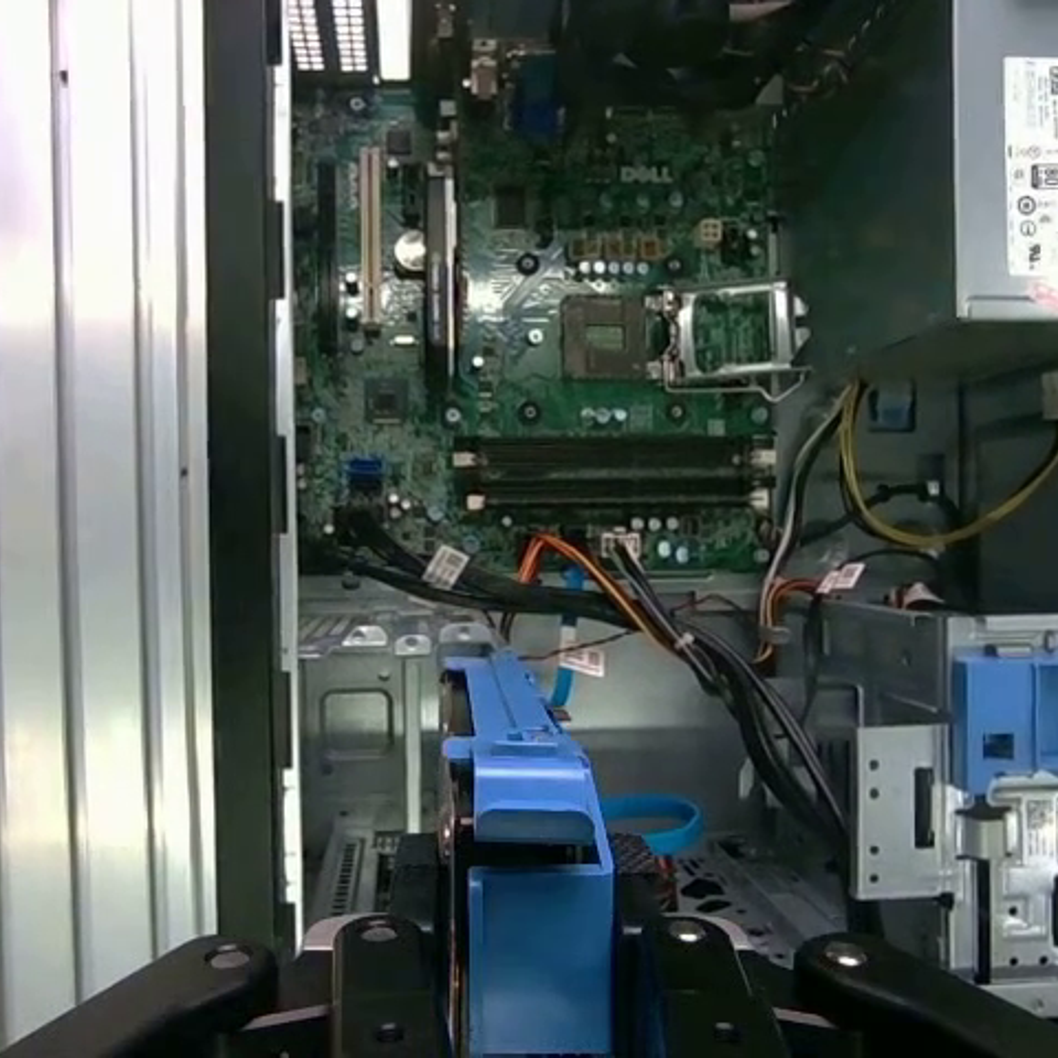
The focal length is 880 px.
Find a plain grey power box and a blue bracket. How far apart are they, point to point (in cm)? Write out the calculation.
Plain grey power box: pixel (973, 188), depth ≈ 30.7 cm
Blue bracket: pixel (541, 915), depth ≈ 12.7 cm
Offset in the image plane ≈ 24.7 cm
Depth offset = 30.7 − 12.7 = 18.0 cm
Straight-line distance = √(offset in the image plane² + depth offset²) = √(24.7² + 18.0²) = 30.6 cm
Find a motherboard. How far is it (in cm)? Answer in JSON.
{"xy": [545, 314], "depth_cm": 43.9}
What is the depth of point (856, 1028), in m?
0.104
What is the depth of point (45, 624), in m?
0.444
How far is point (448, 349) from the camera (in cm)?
37.2
